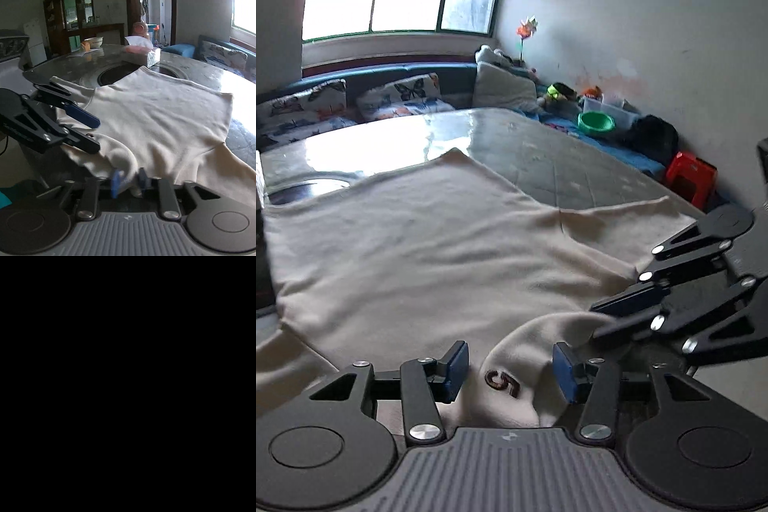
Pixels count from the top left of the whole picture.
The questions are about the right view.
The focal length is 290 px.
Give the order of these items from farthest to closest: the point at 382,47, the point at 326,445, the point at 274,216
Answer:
the point at 382,47
the point at 274,216
the point at 326,445

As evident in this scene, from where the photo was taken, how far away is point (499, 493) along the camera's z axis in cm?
4.3

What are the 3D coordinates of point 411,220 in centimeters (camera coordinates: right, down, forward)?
(-9.9, -3.6, 27.4)

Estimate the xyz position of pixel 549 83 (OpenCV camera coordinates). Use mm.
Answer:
(348, -1610, 2339)

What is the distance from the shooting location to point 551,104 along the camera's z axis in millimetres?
2103

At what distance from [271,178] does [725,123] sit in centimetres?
219.9

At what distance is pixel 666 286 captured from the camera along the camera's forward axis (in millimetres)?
163

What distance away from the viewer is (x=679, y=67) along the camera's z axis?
4.772 ft

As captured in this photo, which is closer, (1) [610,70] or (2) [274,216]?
(2) [274,216]

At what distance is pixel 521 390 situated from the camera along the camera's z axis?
0.487 ft

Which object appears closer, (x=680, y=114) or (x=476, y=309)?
(x=476, y=309)

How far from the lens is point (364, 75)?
4.697ft

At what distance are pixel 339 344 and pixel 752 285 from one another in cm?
24.3

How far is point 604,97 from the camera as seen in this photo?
6.053ft

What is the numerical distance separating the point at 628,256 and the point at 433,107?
5.949ft

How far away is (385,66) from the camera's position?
5.218 feet

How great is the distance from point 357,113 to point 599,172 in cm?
170.4
